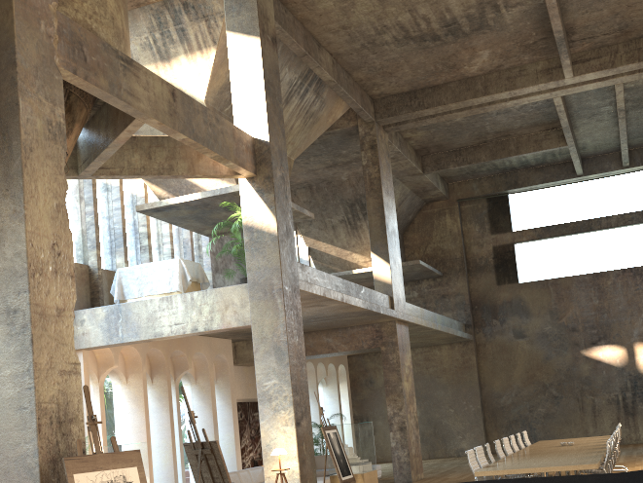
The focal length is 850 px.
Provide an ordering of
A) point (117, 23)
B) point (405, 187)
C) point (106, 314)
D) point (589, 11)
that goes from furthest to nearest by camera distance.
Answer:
point (405, 187) > point (589, 11) > point (106, 314) > point (117, 23)

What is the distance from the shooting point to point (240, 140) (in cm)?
1376

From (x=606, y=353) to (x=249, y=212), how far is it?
17543 millimetres

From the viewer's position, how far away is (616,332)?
90.6ft

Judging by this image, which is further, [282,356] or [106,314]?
[106,314]

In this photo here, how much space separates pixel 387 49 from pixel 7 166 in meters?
12.7

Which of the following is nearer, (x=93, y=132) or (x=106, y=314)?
(x=93, y=132)

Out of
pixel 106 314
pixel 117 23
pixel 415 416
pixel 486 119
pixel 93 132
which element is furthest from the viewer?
pixel 486 119

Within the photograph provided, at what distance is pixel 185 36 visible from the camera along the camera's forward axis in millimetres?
16029

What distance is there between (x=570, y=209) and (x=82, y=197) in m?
45.4

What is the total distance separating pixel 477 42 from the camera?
18920mm

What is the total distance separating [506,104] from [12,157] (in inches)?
627

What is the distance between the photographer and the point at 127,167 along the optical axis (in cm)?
1348

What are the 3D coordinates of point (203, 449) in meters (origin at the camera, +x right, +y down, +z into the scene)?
(-1.19, 2.09, 8.44)

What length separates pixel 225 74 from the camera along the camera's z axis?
1661cm

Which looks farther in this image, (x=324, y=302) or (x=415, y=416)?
(x=415, y=416)

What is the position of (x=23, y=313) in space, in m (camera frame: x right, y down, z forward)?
(-2.44, 0.59, 6.95)

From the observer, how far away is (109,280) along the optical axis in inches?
685

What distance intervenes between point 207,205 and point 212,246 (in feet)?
15.4

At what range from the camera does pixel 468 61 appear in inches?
783

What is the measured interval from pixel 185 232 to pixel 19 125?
44.0 ft

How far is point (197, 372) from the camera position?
19944 millimetres

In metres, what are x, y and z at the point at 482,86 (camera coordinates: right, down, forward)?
(3.78, -3.62, 20.68)
